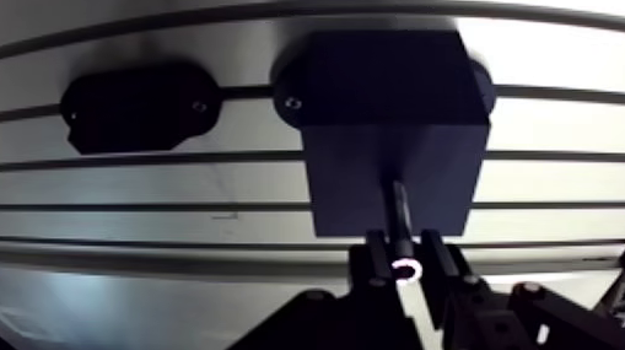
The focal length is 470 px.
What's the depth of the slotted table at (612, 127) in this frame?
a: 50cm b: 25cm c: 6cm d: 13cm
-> b
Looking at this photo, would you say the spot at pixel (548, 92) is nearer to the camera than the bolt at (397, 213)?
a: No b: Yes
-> a
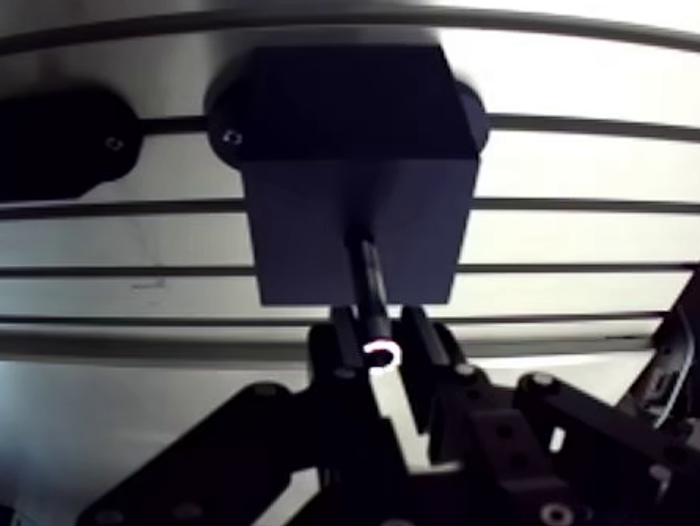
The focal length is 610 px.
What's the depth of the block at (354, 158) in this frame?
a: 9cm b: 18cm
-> b
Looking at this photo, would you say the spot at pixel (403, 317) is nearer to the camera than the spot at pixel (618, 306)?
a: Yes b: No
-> a
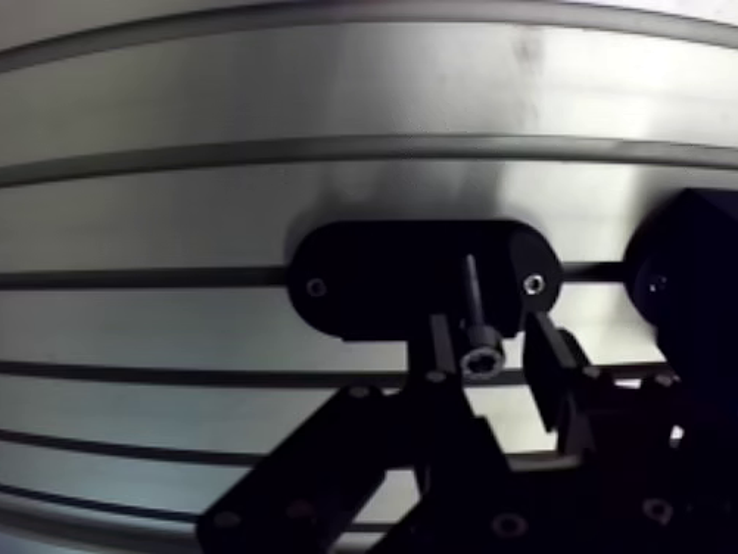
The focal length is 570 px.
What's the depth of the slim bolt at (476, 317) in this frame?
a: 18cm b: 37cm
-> a
